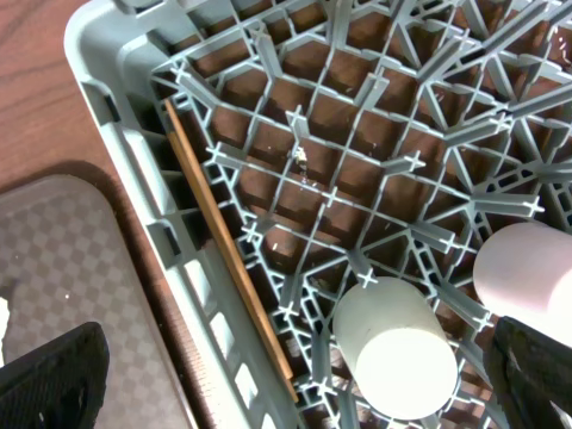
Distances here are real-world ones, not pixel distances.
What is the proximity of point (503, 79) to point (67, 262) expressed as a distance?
1.285ft

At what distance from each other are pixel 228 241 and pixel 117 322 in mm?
131

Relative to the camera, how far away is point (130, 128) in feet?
0.85

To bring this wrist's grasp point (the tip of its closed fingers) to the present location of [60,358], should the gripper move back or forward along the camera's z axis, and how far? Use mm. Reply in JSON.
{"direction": "back", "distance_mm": 18}

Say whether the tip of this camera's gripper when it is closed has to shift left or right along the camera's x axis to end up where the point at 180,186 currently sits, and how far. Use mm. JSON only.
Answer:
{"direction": "left", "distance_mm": 84}

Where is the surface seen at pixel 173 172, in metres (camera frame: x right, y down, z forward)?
(-0.086, -0.032, 0.297)

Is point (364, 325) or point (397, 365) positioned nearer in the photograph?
point (397, 365)

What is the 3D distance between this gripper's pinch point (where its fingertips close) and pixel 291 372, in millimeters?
247

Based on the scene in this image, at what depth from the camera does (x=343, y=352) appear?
0.26 meters

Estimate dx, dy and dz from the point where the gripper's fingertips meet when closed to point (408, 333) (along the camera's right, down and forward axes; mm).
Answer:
(68, 33, 123)

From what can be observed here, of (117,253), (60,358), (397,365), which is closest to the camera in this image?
(60,358)

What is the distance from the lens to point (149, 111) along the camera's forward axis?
0.31 metres

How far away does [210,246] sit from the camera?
0.30 metres

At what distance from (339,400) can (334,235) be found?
13.3 centimetres

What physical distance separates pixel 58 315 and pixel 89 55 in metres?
0.23

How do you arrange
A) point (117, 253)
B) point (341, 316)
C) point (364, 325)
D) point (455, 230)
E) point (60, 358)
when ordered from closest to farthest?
point (60, 358) < point (364, 325) < point (341, 316) < point (455, 230) < point (117, 253)

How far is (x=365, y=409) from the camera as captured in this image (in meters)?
0.32

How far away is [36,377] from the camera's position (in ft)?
0.23

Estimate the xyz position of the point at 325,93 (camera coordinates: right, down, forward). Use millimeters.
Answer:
(32, -95, 304)

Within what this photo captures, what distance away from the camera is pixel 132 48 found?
0.28 meters

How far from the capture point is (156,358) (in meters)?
0.34

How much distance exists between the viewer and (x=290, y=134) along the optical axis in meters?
0.32

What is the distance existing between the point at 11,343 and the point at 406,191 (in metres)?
0.38

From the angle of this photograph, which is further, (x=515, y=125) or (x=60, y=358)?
(x=515, y=125)

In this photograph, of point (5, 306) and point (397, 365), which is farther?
point (5, 306)

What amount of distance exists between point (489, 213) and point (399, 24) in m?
0.16

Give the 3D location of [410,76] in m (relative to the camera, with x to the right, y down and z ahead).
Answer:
(0.099, -0.110, 0.305)
